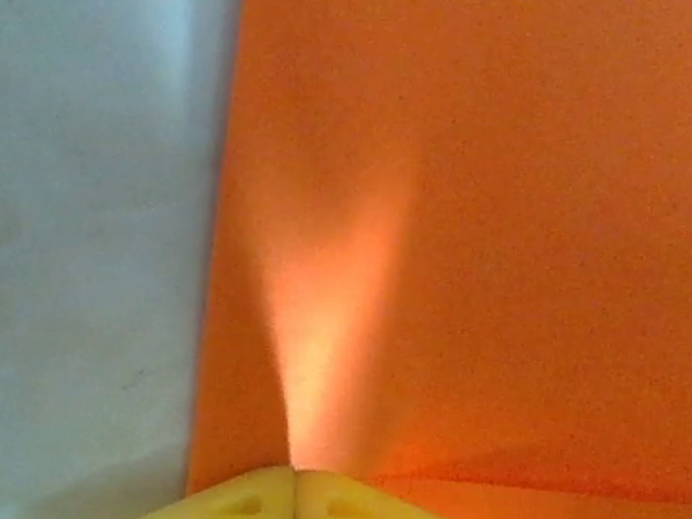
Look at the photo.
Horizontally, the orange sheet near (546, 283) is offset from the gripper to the right.
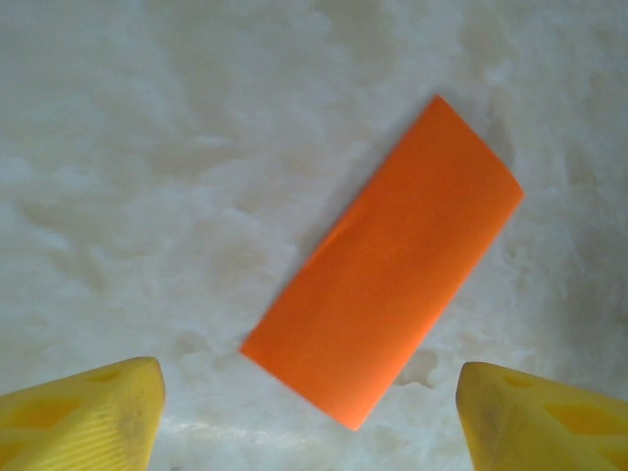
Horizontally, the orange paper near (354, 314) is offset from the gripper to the right.
